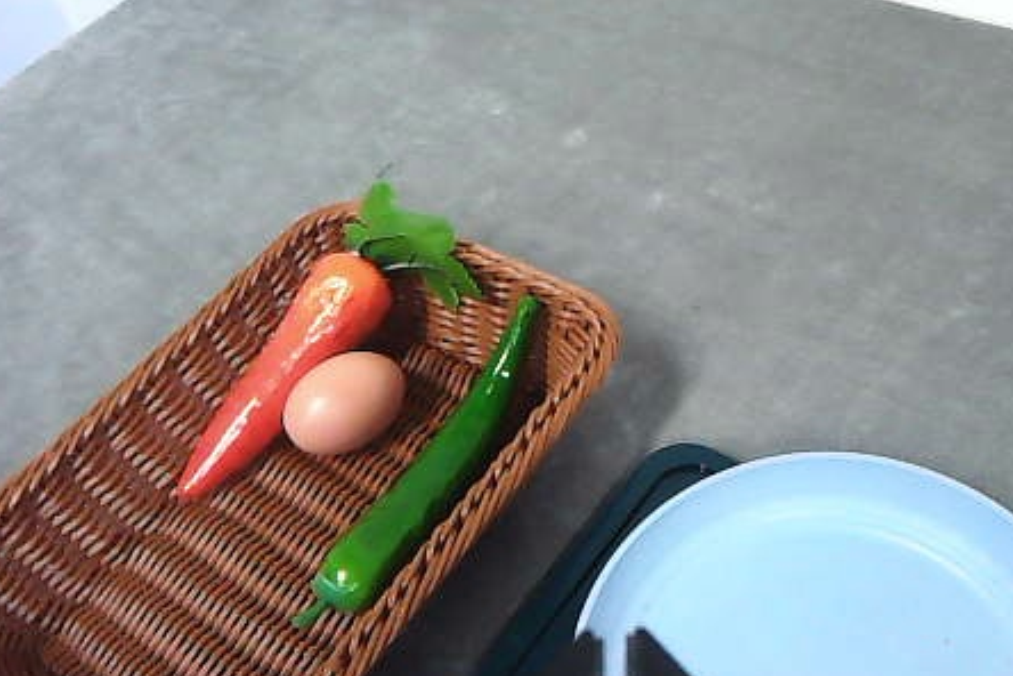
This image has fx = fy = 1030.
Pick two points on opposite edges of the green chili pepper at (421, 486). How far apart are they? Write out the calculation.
Actual span: about 14.8 cm
Edge pixels: (329, 608), (529, 346)
Span in the image = sqrt((529 - 329)^2 + (608 - 346)^2) = 330 px
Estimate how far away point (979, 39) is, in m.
0.66
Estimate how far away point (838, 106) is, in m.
0.63
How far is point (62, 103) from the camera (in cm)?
74.7
